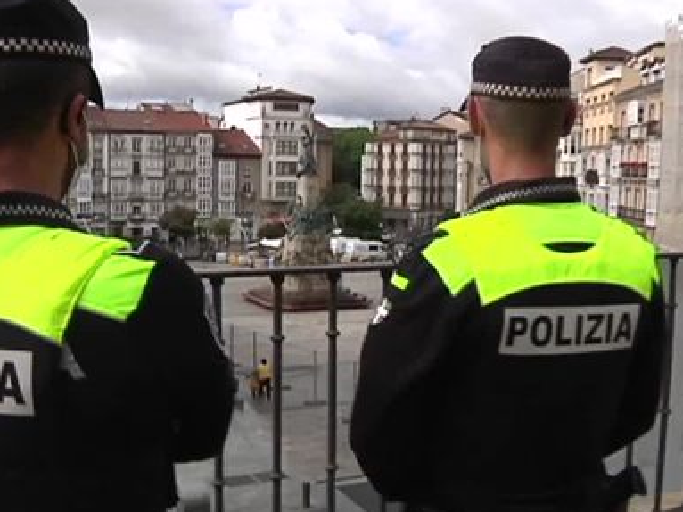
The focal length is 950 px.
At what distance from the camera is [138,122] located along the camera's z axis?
226ft

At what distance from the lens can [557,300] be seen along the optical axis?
6.76ft

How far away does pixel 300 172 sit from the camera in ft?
133

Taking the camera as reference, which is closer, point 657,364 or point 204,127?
point 657,364

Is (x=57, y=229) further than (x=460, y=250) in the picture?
No

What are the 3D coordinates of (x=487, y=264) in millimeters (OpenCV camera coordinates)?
(311, 19, 2044)

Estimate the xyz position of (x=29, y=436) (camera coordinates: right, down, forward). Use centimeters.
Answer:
(-53, 31, 159)

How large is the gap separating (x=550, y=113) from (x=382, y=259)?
1.24 m

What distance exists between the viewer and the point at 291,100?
167ft

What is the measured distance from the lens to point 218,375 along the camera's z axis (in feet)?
5.77

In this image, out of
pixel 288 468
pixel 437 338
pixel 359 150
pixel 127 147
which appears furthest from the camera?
pixel 127 147

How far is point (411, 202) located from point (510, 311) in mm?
39596

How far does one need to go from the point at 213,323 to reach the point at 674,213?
32.6 m

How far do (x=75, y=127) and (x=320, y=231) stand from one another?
3587cm

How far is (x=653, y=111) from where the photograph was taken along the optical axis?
170 ft

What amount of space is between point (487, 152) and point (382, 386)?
0.60 m

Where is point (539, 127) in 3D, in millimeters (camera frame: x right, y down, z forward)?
(452, -294, 2199)

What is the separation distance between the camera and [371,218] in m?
38.5

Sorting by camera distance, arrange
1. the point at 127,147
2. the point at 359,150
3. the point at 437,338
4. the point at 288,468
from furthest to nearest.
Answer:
the point at 127,147
the point at 359,150
the point at 288,468
the point at 437,338

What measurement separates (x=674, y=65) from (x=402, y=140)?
16.2 metres

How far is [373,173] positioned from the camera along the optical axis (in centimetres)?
4484

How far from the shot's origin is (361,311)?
479cm

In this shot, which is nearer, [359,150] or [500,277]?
[500,277]
